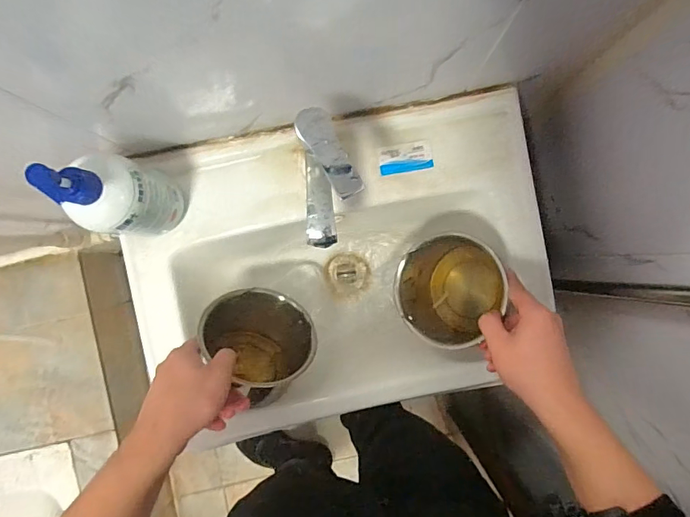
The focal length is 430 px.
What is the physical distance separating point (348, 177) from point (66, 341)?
3.403ft

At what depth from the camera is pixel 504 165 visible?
51.1cm

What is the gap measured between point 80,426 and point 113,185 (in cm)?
97.6

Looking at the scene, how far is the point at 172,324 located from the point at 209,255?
0.304 feet

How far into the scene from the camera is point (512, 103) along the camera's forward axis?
19.95 inches

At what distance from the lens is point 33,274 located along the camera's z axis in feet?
3.738

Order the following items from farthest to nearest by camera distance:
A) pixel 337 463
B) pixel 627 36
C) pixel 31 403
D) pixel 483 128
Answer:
pixel 337 463 > pixel 31 403 > pixel 483 128 > pixel 627 36

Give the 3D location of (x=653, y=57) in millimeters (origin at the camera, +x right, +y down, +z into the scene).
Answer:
(297, -194, 394)

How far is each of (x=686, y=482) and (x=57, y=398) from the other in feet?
4.207

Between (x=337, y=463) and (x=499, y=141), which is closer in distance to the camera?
(x=499, y=141)

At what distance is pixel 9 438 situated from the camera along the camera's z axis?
1119 mm

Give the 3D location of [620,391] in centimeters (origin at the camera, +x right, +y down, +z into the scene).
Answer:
(36.2, 17.4, 54.1)

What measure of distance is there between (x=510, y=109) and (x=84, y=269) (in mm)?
1093

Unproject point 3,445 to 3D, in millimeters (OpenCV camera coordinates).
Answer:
(-833, 460, 1128)

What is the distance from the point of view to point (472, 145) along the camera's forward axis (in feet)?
1.669

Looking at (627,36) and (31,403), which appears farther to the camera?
(31,403)

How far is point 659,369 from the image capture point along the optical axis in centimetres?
47.1

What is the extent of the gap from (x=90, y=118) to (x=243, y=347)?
0.295 m

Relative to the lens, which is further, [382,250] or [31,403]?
[31,403]

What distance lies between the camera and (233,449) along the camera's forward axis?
4.215 ft

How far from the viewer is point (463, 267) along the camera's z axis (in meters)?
0.546

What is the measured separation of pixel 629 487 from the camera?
330mm

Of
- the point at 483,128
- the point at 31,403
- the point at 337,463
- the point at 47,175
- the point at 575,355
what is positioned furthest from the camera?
the point at 337,463
